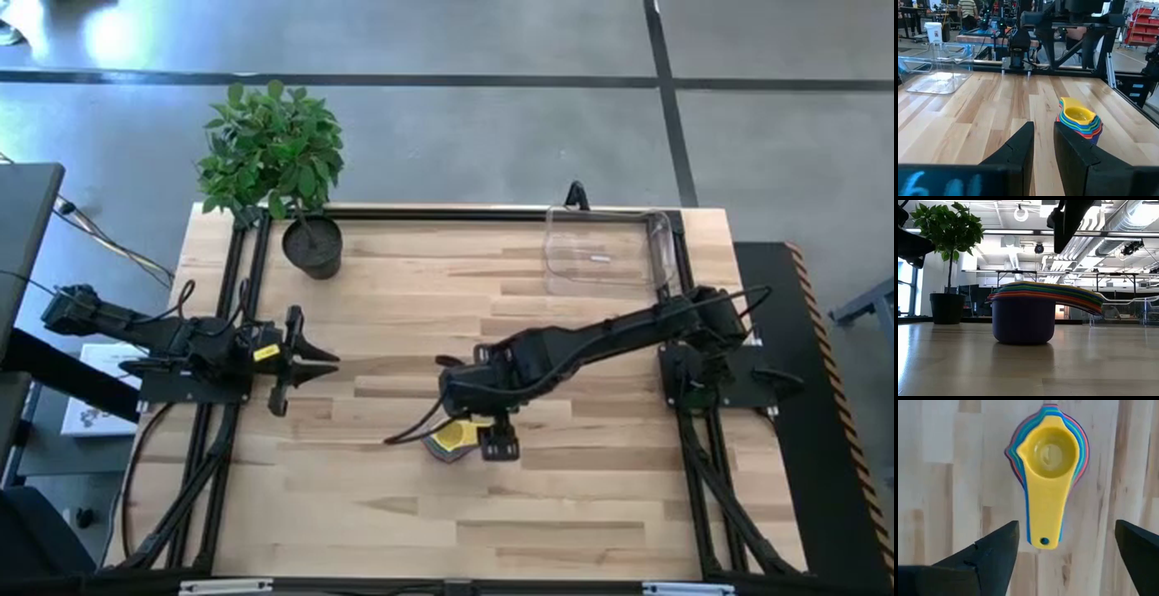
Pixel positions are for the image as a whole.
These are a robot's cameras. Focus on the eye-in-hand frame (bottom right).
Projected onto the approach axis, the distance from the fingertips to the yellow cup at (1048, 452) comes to 89 mm.
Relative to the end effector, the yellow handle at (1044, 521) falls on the left.
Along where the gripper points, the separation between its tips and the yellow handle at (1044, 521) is 68 mm.
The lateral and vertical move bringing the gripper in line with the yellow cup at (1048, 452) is 14 mm to the left and 35 mm up.
